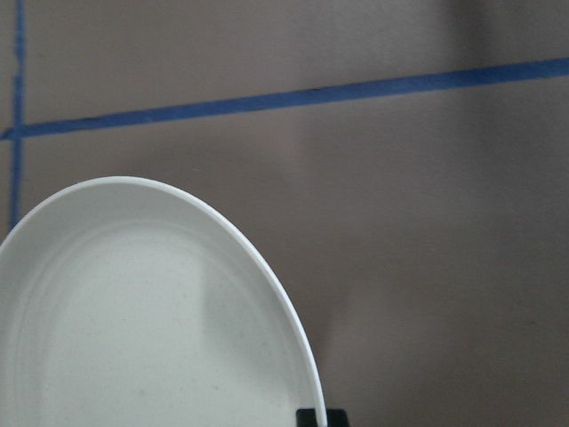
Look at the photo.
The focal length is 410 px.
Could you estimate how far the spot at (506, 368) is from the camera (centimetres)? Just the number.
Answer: 22.4
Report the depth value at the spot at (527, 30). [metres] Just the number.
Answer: 0.234
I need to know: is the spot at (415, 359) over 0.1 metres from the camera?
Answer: yes
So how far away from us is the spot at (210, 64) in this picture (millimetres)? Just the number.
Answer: 278
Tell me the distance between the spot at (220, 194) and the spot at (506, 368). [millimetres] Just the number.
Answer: 196
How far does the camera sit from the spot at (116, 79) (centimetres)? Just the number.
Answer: 29.5
